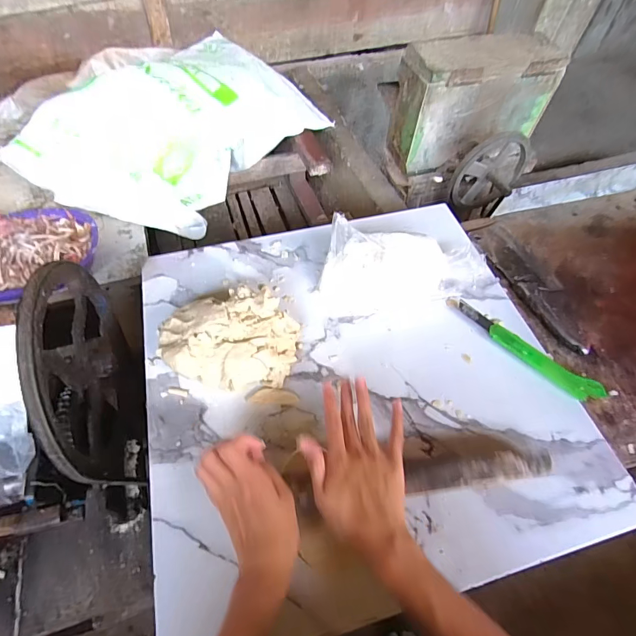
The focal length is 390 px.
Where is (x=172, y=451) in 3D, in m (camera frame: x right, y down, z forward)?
(-0.160, 0.146, 0.429)

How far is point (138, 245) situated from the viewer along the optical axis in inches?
34.37

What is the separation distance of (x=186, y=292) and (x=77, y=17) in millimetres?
1108

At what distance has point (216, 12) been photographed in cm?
122.8

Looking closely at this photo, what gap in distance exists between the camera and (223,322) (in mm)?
447

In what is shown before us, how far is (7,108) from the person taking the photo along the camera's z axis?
1028 millimetres

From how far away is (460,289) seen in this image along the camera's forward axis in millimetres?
558

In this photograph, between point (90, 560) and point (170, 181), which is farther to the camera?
point (170, 181)

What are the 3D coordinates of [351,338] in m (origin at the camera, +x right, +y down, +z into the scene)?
(0.044, 0.027, 0.512)

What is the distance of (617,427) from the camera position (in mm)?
467

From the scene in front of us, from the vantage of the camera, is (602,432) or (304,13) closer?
(602,432)

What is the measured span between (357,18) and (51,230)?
1.284m

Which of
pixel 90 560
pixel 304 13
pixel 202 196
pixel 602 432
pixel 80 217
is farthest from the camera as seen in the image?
pixel 304 13

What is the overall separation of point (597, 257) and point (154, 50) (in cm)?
133.6

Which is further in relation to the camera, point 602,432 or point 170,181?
point 170,181

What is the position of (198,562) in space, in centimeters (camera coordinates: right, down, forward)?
(-11.4, 23.4, 37.3)

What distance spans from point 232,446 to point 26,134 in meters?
0.853

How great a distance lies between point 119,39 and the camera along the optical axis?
117.3 centimetres

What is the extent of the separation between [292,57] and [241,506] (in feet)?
5.040

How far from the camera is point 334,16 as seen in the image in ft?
4.496

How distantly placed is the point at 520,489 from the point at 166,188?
884 mm

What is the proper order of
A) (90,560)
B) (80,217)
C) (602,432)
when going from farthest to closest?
(80,217), (90,560), (602,432)

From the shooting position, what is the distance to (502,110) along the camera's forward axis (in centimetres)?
91.7
